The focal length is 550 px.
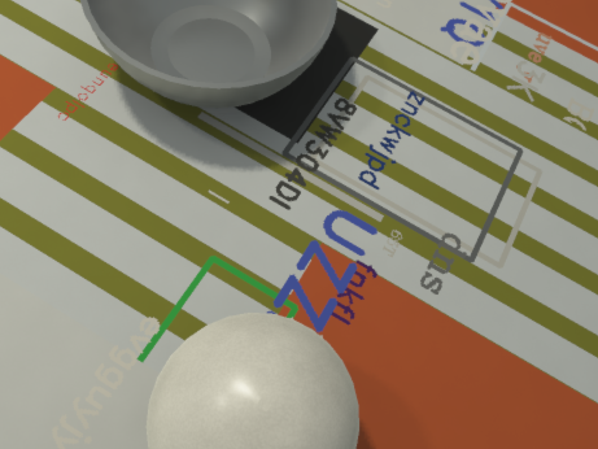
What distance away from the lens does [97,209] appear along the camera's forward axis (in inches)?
10.24

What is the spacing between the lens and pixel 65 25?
0.303 metres

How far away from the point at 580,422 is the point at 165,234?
21.1 cm

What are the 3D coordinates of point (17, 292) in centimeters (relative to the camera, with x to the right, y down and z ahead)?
(-12.2, 3.0, 23.8)

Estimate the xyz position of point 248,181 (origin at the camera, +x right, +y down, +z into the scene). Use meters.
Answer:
(-0.026, -0.022, 0.279)

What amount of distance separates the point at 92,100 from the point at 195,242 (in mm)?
96

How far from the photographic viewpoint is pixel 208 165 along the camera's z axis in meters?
0.279

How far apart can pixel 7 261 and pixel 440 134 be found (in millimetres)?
229

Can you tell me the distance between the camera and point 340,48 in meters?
0.326

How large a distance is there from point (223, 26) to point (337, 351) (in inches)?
7.56

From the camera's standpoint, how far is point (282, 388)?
0.543 feet

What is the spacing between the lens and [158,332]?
0.240 metres

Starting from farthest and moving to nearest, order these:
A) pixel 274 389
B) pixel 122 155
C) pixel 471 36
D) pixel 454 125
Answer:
pixel 471 36 > pixel 454 125 > pixel 122 155 > pixel 274 389

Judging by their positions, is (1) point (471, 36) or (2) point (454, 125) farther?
(1) point (471, 36)

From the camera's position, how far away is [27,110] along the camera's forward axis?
0.277m

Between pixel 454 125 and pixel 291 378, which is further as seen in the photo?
pixel 454 125

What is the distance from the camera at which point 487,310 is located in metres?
0.268
